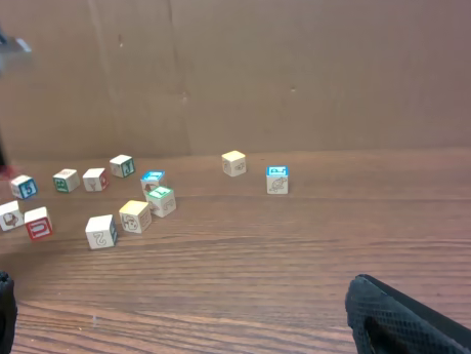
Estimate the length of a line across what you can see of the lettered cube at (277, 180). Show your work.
Physical span ~ 3.8 cm
Opposite edges: (277, 166), (277, 193)
Span in pixels = 193 - 166 = 27 px
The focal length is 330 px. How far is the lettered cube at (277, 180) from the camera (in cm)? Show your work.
Distance from the camera = focal length * physical span / span in pixels = 330 * 3.8 / 27 = 46.4 cm
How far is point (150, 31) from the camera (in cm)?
57.7
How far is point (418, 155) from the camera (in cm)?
53.5
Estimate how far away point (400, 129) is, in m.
0.558
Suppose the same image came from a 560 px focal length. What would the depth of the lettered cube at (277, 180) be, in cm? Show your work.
Distance from the camera = focal length * physical span / span in pixels = 560 * 3.8 / 27 = 78.8 cm
